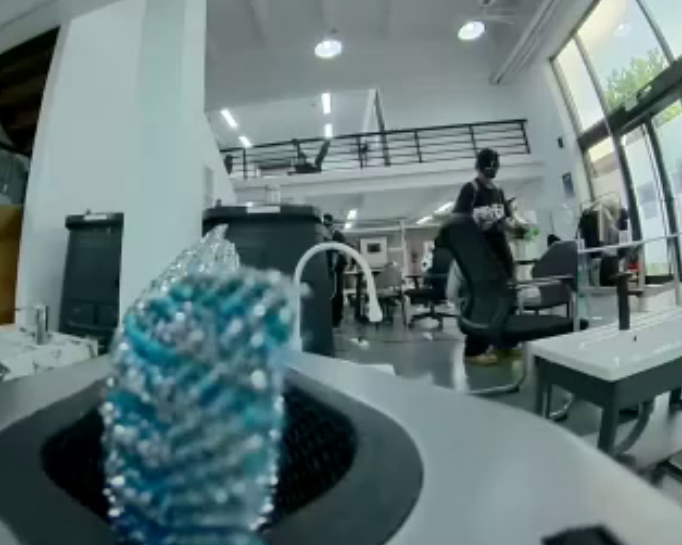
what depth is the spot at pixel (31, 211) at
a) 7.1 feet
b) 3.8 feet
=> b)
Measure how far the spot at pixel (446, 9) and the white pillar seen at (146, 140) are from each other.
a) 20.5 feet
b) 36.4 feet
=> a)
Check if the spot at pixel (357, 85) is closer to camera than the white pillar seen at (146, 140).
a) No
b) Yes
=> a)
